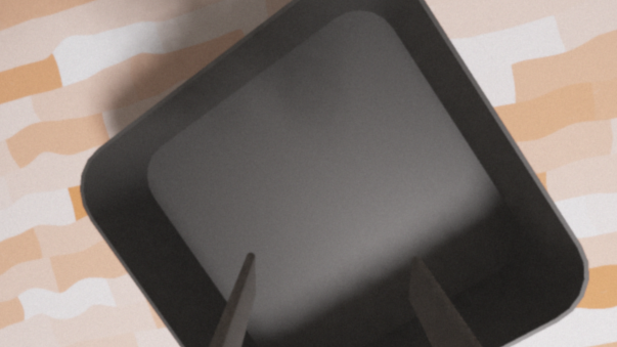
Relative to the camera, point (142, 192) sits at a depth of 25.0 cm.
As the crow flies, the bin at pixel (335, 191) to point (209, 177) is 9.0 cm.
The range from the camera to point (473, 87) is 17.1 cm.
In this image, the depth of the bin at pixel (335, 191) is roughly 24.7 cm.
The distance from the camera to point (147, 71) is 25.3 cm.
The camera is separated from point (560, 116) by 23.0 cm.
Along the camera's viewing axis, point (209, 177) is 25.5 cm out.
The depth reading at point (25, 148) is 27.0 cm.
